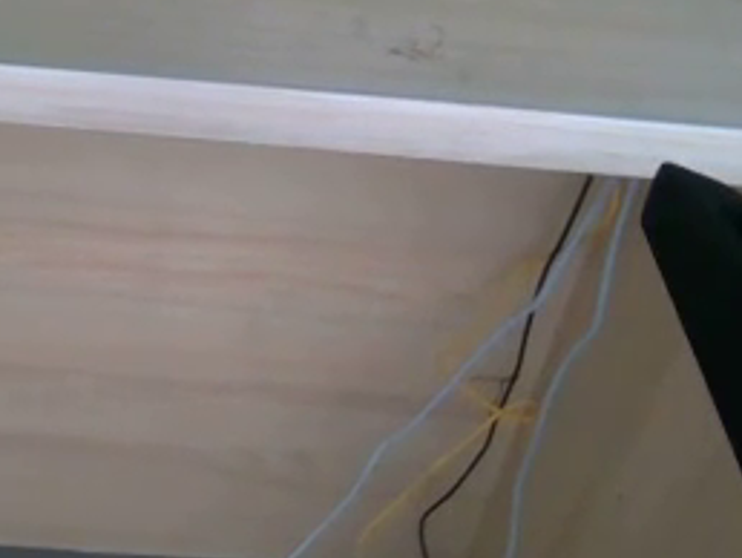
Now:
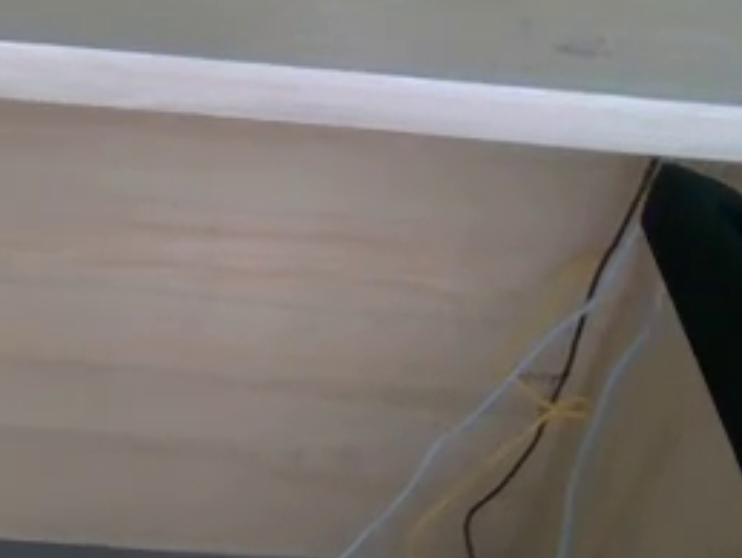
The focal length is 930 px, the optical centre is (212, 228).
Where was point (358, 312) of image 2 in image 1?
[303, 313]
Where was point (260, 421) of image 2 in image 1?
[209, 423]
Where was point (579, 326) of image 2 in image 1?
[526, 328]
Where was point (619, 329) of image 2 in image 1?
[565, 332]
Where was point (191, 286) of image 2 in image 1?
[133, 288]
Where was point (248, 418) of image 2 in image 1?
[198, 420]
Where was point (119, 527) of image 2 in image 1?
[73, 530]
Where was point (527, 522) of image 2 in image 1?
[481, 524]
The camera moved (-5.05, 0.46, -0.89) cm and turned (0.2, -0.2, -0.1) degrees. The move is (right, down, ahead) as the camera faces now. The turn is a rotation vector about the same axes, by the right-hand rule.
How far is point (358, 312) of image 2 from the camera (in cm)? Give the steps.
Match in image 1: (303, 313)
Lens distortion: small
With the camera's turn undone = (303, 313) rotated by (-0.2, 0.2, 0.1) degrees = (306, 316)
Parallax in x = 306 - 358 = -52 px
Pixels from centre = 306 - 212 = 94 px
Depth = (focal length · move right - pixels from centre · move ahead) / parallax = (930 · (-5.05) - 94 · (-0.89)) / (-52) = (-4696.5 - (-83.66)) / (-52) = -4612.84 / (-52) = 88.7 cm
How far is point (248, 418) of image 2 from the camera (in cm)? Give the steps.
Match in image 1: (198, 420)
Lens distortion: small
With the camera's turn undone = (198, 420) rotated by (-0.2, 0.2, 0.1) degrees = (201, 423)
Parallax in x = 201 - 248 = -47 px
Pixels from centre = 201 - 212 = -11 px
Depth = (focal length · move right - pixels from centre · move ahead) / parallax = (930 · (-5.05) - (-11) · (-0.89)) / (-47) = (-4696.5 - 9.79) / (-47) = -4706.29 / (-47) = 100.1 cm
